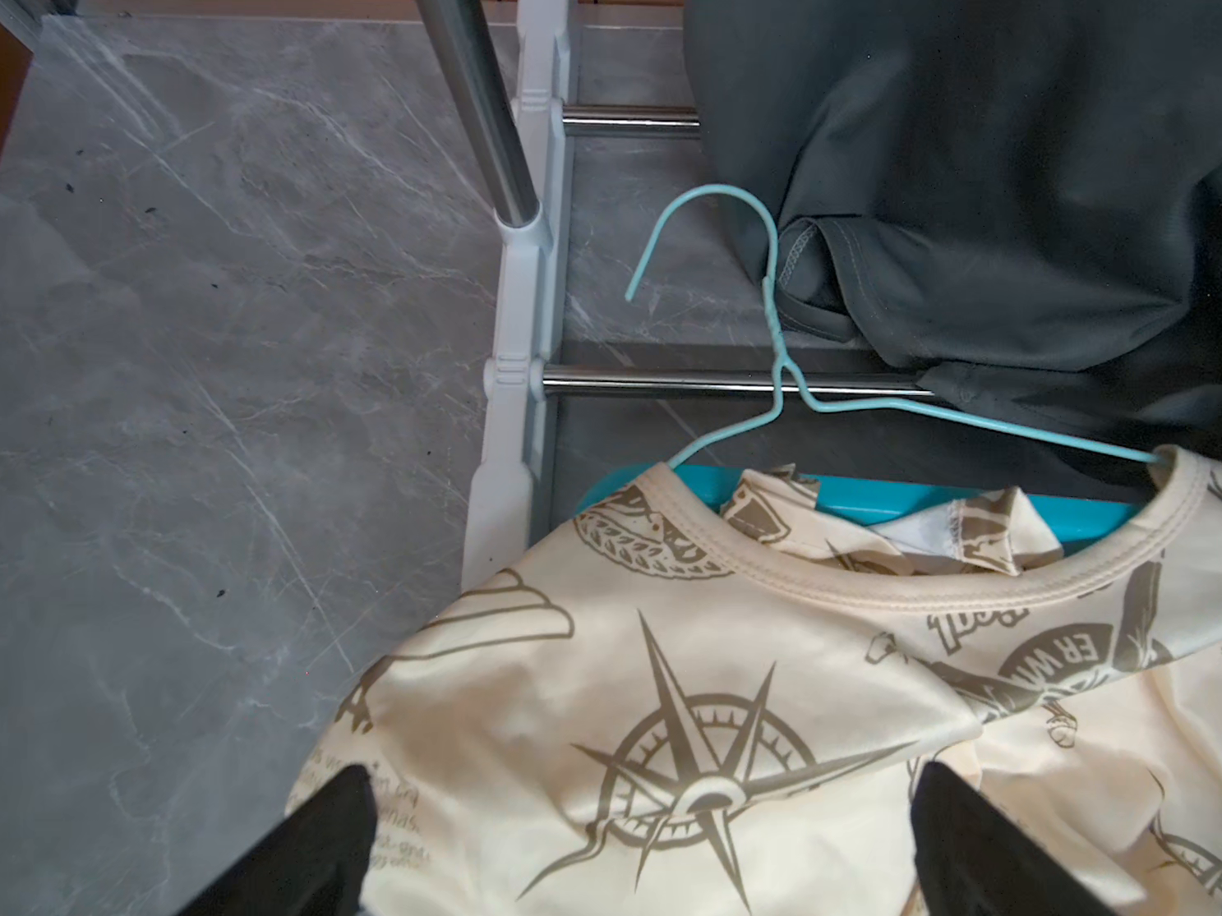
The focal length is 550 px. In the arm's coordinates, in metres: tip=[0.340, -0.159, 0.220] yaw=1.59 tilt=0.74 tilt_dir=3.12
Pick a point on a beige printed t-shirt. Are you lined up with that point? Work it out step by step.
Beige printed t-shirt: pixel (641, 741)
Going straight down, the gripper lands at: (640, 721)
Offset right in the picture ≈ 0.001 m
Offset up in the picture ≈ -0.005 m
Picture right, in the arm's axes = (cos(yaw), sin(yaw)) = (cos(1.59), sin(1.59)) = (-0.019, 1.000)
Picture up, in the arm's axes = (-sin(yaw), cos(yaw)) = (-1.000, -0.019)
Move = offset right × picture right + offset up × picture up = 0.001 × (-0.019, 1.000) + (-0.005) × (-1.000, -0.019) = (0.005, 0.001) m
Target = tip + move = (0.340, -0.159) + (0.005, 0.001) = (0.345, -0.158) m
Length of the move = √(0.005² + 0.001²) = 0.005 m
Lined up (within 0.02 m)? 0.005 < 0.02, so yes
